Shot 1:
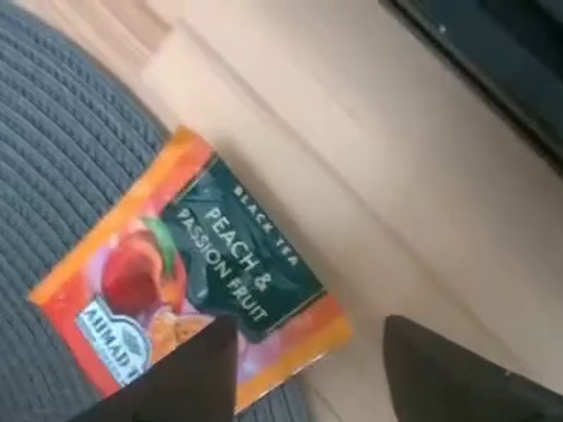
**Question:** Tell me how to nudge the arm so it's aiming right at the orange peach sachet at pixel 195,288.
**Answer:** left by 3.1 centimeters, then up by 0.6 centimeters

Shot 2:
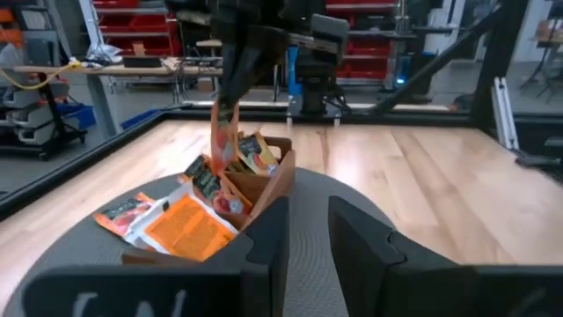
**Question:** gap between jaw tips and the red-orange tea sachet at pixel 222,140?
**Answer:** about 20.2 centimeters

